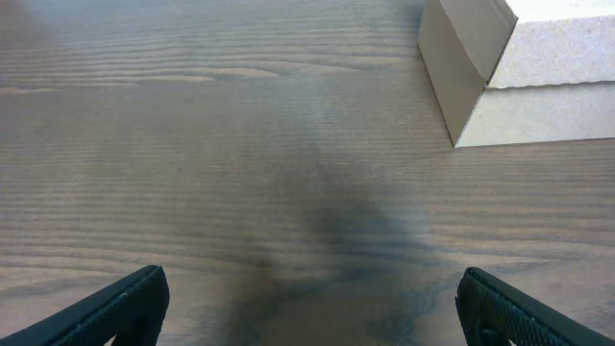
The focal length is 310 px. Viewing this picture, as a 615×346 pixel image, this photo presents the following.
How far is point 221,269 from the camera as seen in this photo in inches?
7.61

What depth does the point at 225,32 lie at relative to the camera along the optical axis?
0.333 m

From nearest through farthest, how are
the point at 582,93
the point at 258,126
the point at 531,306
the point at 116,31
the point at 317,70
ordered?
the point at 531,306 < the point at 582,93 < the point at 258,126 < the point at 317,70 < the point at 116,31

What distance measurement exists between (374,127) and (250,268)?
14.0 centimetres

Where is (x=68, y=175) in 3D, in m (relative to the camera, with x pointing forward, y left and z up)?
(0.242, 0.189, -0.001)

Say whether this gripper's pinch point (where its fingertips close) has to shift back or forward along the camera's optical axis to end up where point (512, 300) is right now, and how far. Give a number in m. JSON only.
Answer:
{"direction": "back", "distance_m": 0.024}

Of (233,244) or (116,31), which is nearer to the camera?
(233,244)

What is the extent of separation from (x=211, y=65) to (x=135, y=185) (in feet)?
0.457

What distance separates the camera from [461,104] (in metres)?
0.214

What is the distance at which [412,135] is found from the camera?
0.785 feet

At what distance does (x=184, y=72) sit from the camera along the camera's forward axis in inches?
11.84

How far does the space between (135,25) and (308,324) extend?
0.370 metres

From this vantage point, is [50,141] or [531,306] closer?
[531,306]

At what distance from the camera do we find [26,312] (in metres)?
0.187

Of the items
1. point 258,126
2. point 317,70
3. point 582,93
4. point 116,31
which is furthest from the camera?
point 116,31

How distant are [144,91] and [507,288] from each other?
1.026ft

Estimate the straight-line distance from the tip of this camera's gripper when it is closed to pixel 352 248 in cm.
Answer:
10.4

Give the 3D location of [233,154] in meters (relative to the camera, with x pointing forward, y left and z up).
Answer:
(0.242, 0.059, 0.015)

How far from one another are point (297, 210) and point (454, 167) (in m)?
0.115

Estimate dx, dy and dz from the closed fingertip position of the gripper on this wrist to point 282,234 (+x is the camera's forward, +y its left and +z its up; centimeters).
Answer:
(10.8, 1.7, -0.6)

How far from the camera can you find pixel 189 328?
0.176 metres

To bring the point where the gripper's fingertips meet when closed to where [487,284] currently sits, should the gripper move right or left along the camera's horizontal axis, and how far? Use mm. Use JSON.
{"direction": "right", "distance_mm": 47}

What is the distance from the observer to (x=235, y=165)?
0.774 ft

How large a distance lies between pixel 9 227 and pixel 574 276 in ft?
1.210

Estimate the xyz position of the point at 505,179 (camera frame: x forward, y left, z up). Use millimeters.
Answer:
(214, -135, -4)

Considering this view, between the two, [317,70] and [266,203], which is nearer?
[266,203]

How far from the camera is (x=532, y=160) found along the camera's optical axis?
220 mm
